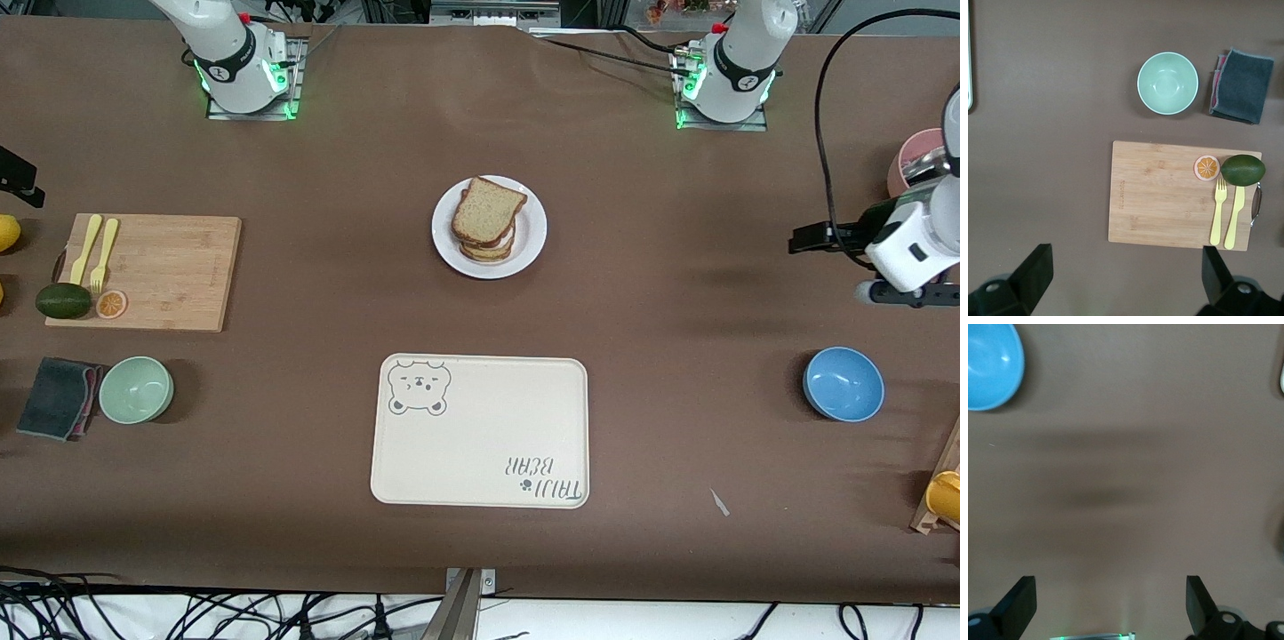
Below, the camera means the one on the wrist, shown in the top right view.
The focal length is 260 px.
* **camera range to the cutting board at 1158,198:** 578 millimetres
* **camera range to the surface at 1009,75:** 580 millimetres
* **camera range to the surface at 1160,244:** 596 millimetres
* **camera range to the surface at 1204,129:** 558 millimetres
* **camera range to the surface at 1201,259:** 605 millimetres
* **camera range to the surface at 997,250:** 648 millimetres
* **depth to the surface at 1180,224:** 584 millimetres
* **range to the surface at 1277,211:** 570 millimetres
